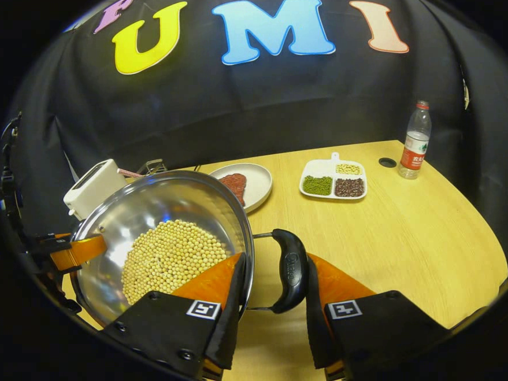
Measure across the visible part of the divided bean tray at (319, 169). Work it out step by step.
True size ≈ 16.6 cm
Edges: (302, 173), (366, 177)
Size in pixels = √((366 - 302)² + (177 - 173)²) = 64 px
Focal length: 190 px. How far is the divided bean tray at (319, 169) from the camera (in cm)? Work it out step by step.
Depth = focal length × true size / size in pixels = 190 × 16.6 / 64 = 49.3 cm
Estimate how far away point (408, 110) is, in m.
0.531
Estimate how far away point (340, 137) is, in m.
0.616
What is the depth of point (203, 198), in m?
0.212
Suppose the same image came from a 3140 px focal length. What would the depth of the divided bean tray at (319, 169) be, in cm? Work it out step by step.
Depth = focal length × true size / size in pixels = 3140 × 16.6 / 64 = 814.4 cm
